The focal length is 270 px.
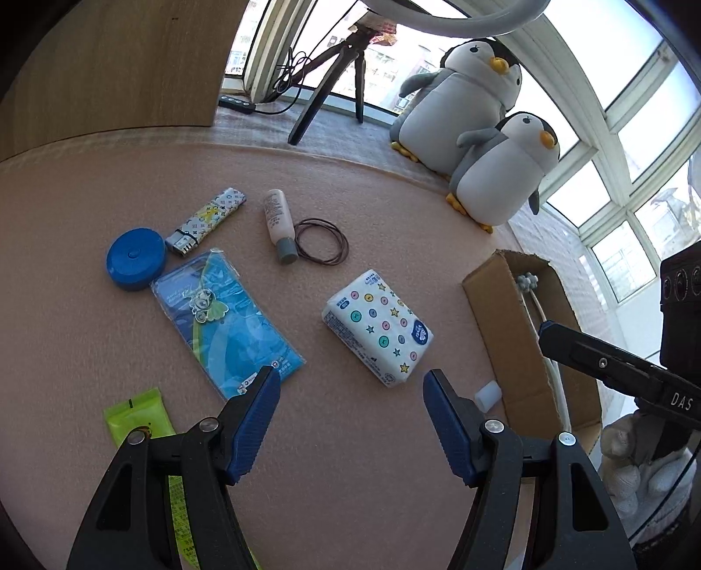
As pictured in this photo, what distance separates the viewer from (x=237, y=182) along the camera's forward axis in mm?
231

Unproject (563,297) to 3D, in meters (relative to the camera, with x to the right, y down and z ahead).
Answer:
(0.311, -0.002, 0.308)

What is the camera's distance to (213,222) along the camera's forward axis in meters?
0.19

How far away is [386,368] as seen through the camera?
0.18 m

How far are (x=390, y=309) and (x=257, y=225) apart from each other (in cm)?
13.3

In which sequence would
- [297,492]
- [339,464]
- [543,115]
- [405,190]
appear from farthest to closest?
[543,115] > [405,190] > [339,464] > [297,492]

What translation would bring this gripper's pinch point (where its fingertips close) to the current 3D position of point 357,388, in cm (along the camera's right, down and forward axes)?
(0.4, 2.9, 5.6)

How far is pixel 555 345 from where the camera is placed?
0.11 meters

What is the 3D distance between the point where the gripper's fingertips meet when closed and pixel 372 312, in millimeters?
64

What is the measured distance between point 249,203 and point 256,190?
0.063 feet

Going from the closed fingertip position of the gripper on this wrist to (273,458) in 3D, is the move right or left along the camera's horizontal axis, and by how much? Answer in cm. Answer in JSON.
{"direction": "left", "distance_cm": 4.8}

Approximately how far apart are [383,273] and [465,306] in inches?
4.24

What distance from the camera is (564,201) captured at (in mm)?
856

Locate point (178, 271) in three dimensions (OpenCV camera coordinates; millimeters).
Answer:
(-122, -20, 162)

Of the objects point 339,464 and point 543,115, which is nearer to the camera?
point 339,464

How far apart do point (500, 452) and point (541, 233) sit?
0.77m

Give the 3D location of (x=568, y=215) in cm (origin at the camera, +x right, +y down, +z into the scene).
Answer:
(105.5, -40.6, 95.5)

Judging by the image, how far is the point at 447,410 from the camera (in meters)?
0.09

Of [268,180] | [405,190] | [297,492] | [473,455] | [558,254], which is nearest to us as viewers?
[473,455]

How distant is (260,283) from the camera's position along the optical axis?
194 millimetres

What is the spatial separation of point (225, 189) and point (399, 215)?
0.20 metres

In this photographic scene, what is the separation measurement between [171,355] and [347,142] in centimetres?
37.0

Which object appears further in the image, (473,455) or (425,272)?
(425,272)

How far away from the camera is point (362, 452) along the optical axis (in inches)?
6.47

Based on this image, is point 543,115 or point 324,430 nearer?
point 324,430

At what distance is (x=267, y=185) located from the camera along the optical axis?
9.65 inches

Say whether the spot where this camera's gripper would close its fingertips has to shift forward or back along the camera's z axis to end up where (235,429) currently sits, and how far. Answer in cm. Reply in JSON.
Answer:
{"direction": "back", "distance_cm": 5.9}
